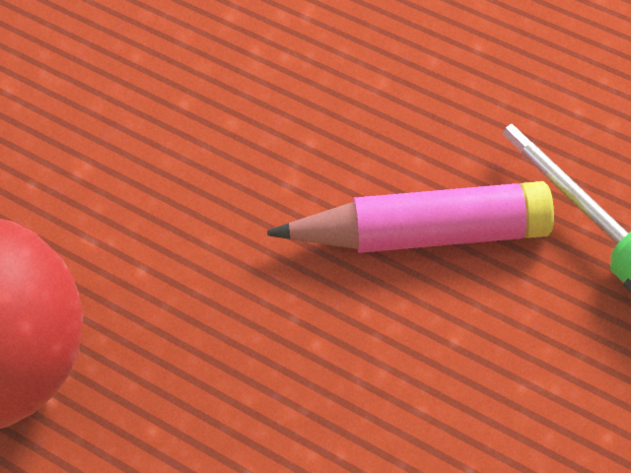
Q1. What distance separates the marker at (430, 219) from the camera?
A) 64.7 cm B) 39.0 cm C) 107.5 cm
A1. B) 39.0 cm

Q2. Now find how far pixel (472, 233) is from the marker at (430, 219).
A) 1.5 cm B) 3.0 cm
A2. A) 1.5 cm

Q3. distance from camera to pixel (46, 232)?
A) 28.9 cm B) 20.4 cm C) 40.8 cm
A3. C) 40.8 cm

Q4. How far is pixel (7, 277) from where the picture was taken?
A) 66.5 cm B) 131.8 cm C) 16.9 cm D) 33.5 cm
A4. D) 33.5 cm

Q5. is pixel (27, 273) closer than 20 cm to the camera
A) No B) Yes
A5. A) No

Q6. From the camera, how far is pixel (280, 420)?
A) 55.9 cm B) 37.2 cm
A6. B) 37.2 cm

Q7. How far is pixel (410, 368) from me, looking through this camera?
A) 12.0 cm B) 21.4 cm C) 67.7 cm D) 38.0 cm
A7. D) 38.0 cm

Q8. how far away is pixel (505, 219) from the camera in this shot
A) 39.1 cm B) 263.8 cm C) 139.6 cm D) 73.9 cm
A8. A) 39.1 cm

